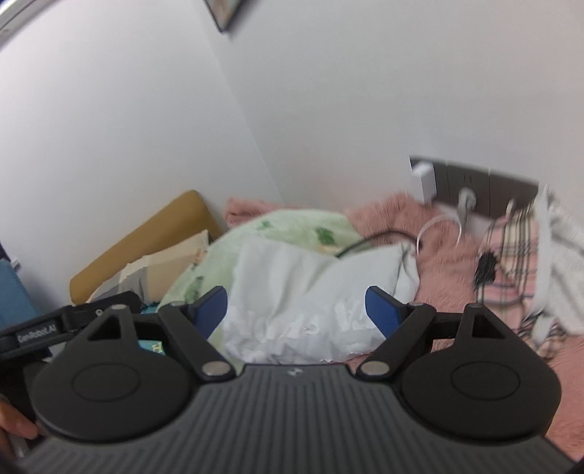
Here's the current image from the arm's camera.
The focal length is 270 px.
the point at x=436, y=282 camera distance:
28.1 centimetres.
the point at x=230, y=321 camera distance:
35.1 centimetres.
depth margin the point at x=130, y=177 over the point at x=446, y=224:
67.9 centimetres.
distance from camera to the point at x=173, y=437:
3.3 centimetres.
camera range to the point at x=406, y=351:
6.2 centimetres.
the point at x=455, y=144 observed depth:
34.1 centimetres.
